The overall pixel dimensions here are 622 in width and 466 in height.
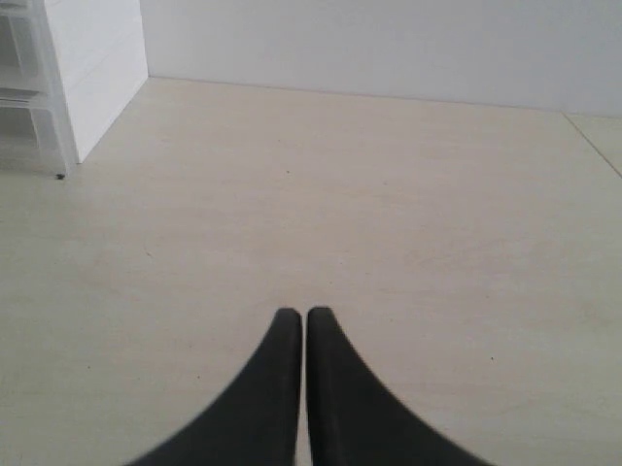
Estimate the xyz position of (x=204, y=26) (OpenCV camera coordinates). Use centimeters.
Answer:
(-13.4, -23.5, 61.1)

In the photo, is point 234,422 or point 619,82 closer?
point 234,422

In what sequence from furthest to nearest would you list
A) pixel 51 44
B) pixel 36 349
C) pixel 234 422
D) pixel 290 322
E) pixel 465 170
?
pixel 465 170, pixel 51 44, pixel 36 349, pixel 290 322, pixel 234 422

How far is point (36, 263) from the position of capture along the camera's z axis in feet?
1.155

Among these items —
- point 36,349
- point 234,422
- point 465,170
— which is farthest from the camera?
point 465,170

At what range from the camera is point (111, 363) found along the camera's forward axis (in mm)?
289

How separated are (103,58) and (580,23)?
22.37 inches

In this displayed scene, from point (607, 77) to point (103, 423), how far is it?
0.704 metres

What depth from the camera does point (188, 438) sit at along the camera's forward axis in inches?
2.54

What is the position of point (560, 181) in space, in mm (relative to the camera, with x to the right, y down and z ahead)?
(268, -33, 517)

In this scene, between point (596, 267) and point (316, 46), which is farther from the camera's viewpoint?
point (316, 46)

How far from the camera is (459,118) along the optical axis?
2.072 feet

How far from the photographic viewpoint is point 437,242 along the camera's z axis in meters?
0.413

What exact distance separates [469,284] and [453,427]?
0.126 metres

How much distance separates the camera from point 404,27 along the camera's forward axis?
612 millimetres

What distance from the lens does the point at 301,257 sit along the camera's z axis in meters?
0.381

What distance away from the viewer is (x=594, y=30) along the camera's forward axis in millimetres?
611

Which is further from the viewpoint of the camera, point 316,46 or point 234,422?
point 316,46

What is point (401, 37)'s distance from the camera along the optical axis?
0.619 m

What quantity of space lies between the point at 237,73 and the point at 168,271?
1.222ft

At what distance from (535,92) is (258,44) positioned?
383 mm

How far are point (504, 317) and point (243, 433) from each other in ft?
1.055

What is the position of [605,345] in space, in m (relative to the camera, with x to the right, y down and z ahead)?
(0.205, 0.092, 0.334)
